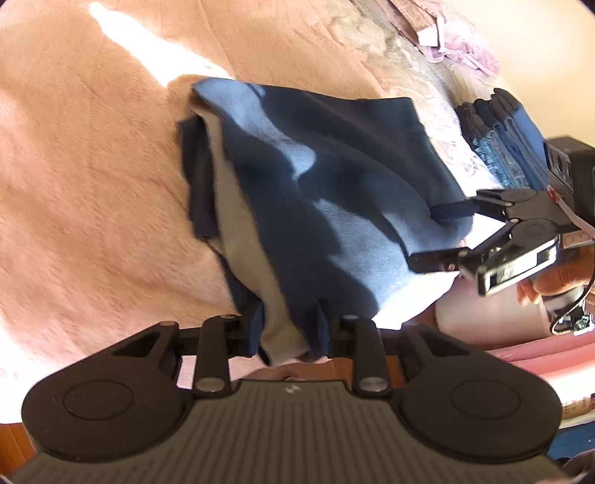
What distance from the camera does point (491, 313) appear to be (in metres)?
0.971

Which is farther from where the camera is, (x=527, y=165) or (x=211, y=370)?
(x=527, y=165)

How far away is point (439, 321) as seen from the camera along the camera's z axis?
126.8cm

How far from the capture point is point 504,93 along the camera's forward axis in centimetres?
53.2

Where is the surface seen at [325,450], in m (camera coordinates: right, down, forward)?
(0.005, 0.039, 0.042)

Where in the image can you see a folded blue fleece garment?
(334, 178)

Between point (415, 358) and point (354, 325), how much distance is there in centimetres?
2.8

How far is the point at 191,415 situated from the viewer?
0.050 meters

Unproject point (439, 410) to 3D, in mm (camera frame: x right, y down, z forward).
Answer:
(32, 37, 48)

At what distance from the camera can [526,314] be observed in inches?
31.78

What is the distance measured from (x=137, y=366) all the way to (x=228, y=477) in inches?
1.65

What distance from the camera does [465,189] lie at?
0.418 meters

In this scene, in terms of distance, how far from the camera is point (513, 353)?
78.6cm

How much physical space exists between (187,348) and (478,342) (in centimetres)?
133.4

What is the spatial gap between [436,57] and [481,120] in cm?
33.7

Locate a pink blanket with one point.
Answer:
[93,185]

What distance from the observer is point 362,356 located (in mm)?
75

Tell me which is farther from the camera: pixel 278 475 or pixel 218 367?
pixel 218 367
